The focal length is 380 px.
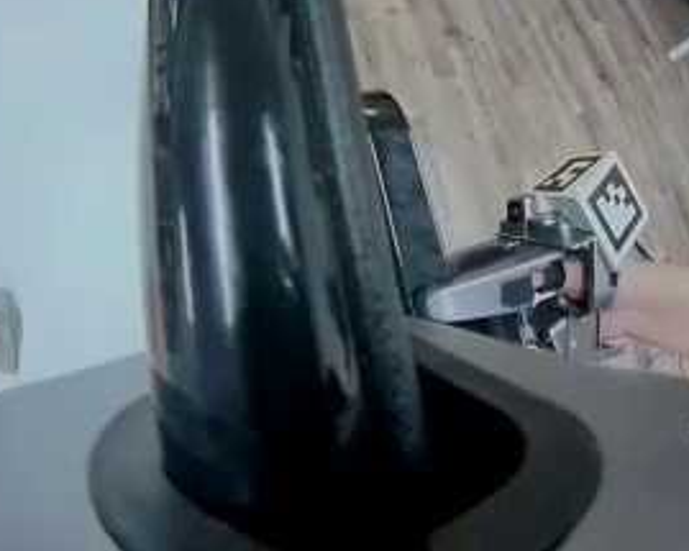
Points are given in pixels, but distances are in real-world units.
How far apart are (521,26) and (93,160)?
1.703 metres

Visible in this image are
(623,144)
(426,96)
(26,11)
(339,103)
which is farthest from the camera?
(623,144)

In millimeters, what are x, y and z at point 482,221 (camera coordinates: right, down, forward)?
(428, -150, 1172)

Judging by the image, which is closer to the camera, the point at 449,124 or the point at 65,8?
the point at 65,8

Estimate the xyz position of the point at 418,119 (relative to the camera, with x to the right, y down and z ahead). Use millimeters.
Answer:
(241, -479, 1138)

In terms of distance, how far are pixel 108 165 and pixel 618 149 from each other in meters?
1.796

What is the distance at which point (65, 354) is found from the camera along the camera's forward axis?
8.08 inches

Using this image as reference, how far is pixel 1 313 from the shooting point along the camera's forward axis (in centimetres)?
16.5

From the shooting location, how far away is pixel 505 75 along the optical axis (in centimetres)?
125.3

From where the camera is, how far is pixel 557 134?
1296 millimetres

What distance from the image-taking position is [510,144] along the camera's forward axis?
1227mm

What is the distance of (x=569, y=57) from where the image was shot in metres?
1.369

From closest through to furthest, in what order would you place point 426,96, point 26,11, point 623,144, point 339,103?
point 339,103 → point 26,11 → point 426,96 → point 623,144

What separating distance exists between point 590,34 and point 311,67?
2.104 meters

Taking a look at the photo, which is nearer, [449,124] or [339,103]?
[339,103]

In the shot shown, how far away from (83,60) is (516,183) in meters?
1.277

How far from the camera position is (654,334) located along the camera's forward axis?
0.296m

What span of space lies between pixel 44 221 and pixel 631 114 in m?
2.057

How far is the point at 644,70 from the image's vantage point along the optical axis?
152.9 centimetres

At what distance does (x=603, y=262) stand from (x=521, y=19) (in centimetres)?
158.8

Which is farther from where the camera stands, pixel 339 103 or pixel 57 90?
pixel 57 90

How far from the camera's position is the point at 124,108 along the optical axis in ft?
0.727

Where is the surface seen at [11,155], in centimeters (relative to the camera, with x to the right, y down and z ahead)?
(-21.9, -6.2, 19.8)
